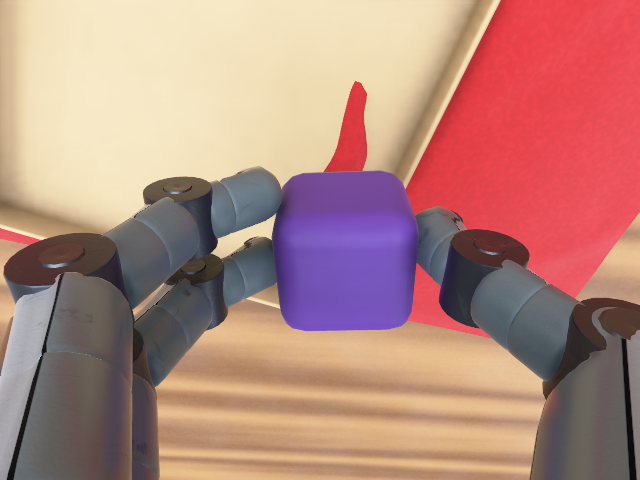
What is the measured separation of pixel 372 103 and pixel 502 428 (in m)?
0.27

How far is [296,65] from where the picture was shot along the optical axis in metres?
0.20

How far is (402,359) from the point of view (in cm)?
29.4

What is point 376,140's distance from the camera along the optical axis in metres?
0.21

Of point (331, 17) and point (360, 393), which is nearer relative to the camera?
point (331, 17)

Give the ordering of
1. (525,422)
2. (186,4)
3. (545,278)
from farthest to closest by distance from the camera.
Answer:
(525,422) → (545,278) → (186,4)

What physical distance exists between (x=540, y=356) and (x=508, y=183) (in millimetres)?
162

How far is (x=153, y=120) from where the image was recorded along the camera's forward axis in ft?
0.69

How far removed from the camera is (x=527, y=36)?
7.49 inches

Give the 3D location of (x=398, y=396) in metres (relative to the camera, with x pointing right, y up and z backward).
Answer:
(0.058, -0.115, -0.313)

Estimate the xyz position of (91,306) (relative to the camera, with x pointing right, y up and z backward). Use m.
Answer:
(-0.035, -0.010, -0.064)

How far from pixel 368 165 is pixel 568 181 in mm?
107

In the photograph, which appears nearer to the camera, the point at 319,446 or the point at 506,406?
the point at 506,406

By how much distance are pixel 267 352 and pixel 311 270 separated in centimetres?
19.3

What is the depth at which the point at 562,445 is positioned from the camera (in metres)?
0.06

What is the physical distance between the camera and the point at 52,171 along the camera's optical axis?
223 mm

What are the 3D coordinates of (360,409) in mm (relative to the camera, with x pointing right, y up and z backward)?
(31, -128, -321)

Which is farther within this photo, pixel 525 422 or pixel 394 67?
pixel 525 422

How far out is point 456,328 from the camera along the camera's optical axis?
27.7 centimetres

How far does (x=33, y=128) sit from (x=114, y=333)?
0.20 metres

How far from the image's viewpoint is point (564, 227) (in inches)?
9.41

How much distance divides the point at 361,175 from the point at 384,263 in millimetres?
33

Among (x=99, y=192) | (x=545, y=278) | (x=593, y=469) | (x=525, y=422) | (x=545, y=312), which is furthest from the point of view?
(x=525, y=422)
